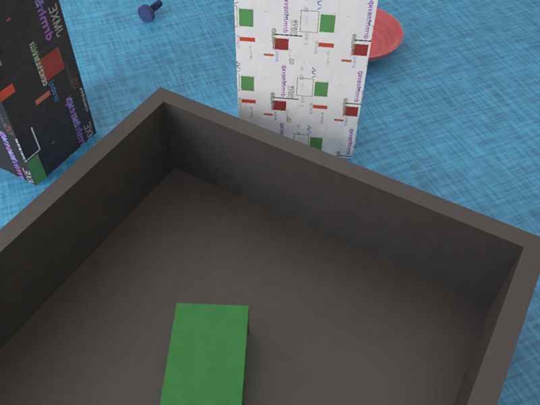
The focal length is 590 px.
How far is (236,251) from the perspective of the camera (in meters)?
0.45

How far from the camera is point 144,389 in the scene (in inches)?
14.76

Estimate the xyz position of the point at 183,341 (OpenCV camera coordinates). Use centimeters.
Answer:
(-5.3, 8.6, 36.4)

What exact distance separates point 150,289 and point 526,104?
0.40 meters

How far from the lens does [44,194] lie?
38.7 centimetres

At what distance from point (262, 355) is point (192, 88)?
0.29m

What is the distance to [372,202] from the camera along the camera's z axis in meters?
0.41

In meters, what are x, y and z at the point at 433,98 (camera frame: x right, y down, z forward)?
(0.159, -0.102, 0.574)

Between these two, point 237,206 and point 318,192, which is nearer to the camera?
point 318,192

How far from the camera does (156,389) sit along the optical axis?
1.230 feet

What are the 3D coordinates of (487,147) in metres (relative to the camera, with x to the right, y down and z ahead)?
(0.195, -0.049, 0.530)

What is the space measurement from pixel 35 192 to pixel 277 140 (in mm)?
213

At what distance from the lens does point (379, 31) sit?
25.00 inches

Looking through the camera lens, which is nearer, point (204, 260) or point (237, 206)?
point (204, 260)

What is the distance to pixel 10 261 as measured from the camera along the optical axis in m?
0.37

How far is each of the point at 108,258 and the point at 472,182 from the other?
0.30 m

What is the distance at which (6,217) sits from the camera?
0.47 m

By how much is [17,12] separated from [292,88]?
0.21 m

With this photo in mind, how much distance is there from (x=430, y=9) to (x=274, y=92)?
30.7 cm

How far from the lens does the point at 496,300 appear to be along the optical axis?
391 millimetres
